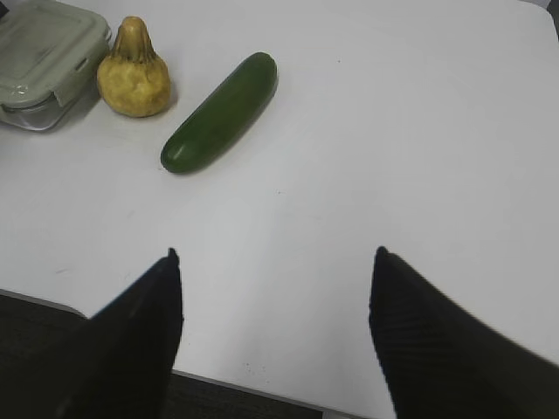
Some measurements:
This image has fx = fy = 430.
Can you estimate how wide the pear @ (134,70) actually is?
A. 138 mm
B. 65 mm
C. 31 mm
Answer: B
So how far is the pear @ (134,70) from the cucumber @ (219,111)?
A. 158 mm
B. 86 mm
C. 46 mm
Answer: B
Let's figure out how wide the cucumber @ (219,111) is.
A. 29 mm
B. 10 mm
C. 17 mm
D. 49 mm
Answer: D
